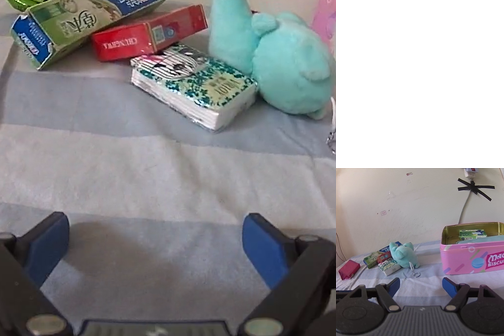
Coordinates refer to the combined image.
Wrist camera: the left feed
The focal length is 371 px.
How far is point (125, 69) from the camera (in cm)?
27.8
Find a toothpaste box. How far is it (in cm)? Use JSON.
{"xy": [90, 18], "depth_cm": 28.1}
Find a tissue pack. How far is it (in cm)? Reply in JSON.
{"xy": [193, 88], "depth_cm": 23.2}
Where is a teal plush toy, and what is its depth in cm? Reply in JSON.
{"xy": [282, 58], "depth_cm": 22.7}
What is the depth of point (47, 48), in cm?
24.5
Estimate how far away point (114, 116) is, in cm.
23.2
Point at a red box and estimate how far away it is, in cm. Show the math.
Position in the image: (149, 38)
Edges: (145, 18), (157, 52)
Apparent size = sqrt((157 - 145)^2 + (52 - 18)^2) = 36 px
Real size: about 2.5 cm
Depth = focal length * real size / apparent size = 371 * 2.5 / 36 = 25.8 cm
